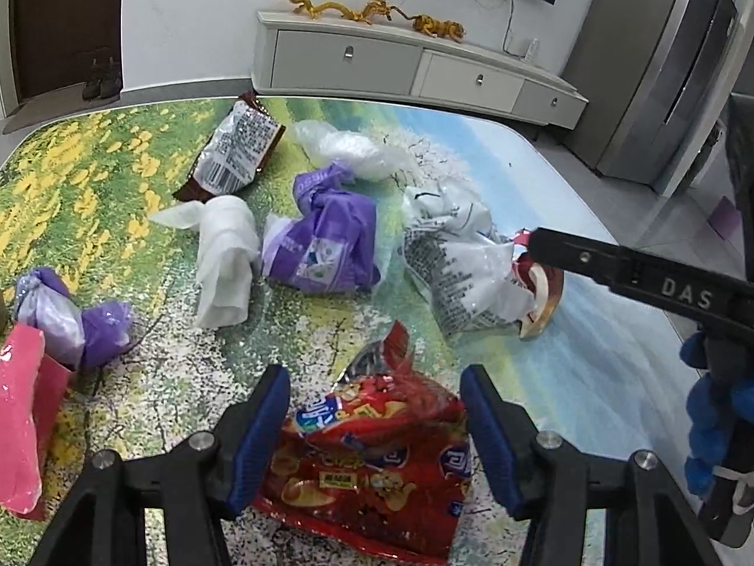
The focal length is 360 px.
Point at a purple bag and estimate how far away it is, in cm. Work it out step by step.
Pixel: (324, 252)
Edge pixels: (265, 231), (375, 224)
Size in pixels = sqrt((375 - 265)^2 + (231 - 224)^2) = 110 px
Physical size ≈ 4.9 cm
Distance from the camera = focal length * physical size / size in pixels = 360 * 4.9 / 110 = 16.0 cm
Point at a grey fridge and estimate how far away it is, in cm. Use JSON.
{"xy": [633, 63], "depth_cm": 132.0}
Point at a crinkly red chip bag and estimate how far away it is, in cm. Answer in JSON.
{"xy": [369, 466], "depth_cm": 9.8}
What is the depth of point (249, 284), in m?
0.152
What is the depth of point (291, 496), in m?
0.093
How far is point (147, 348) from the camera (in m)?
0.130
